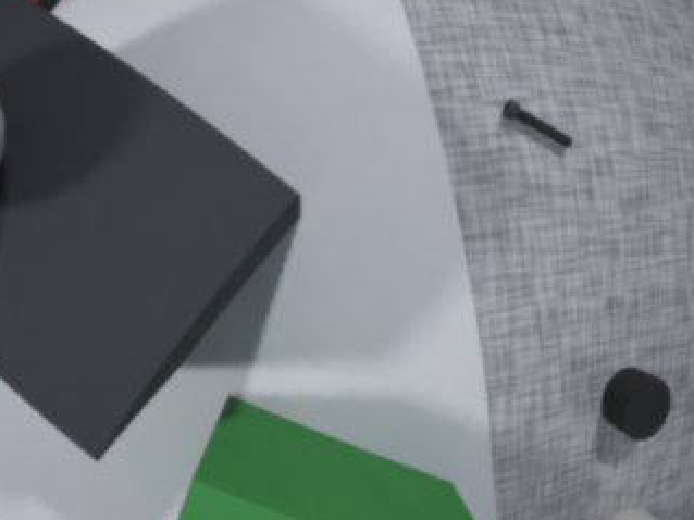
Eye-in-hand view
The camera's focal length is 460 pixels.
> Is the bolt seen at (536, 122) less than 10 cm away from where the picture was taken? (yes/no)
no
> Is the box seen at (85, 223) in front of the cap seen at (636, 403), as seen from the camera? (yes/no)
yes
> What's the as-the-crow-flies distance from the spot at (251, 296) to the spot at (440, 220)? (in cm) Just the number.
8.9
